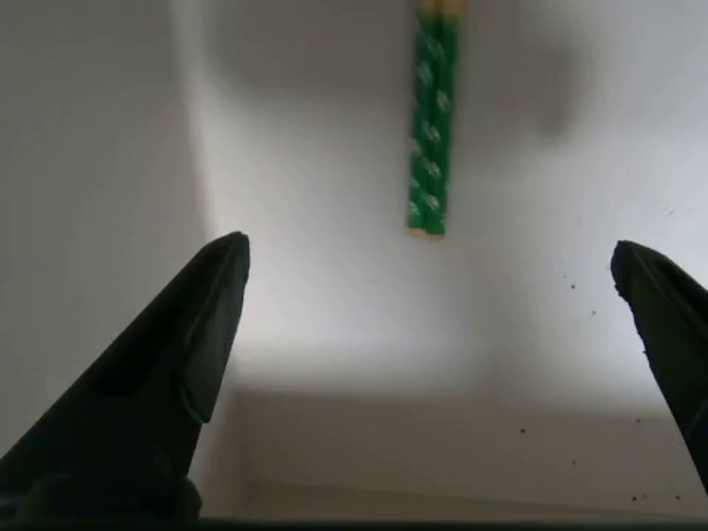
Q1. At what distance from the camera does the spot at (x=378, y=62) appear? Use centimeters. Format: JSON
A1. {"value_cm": 16.4}

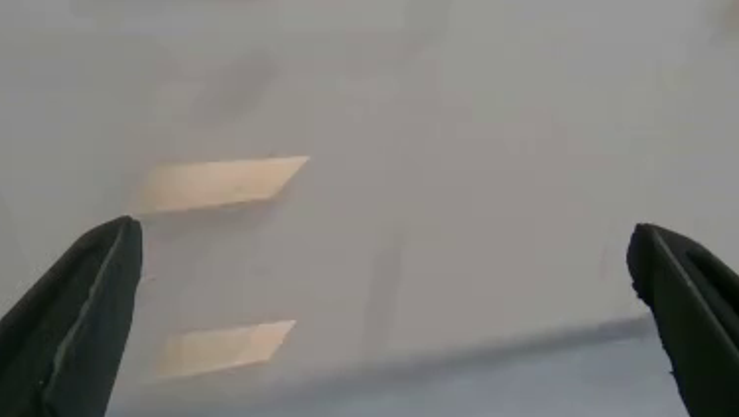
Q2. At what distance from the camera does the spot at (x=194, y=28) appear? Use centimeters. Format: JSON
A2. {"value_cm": 53.5}

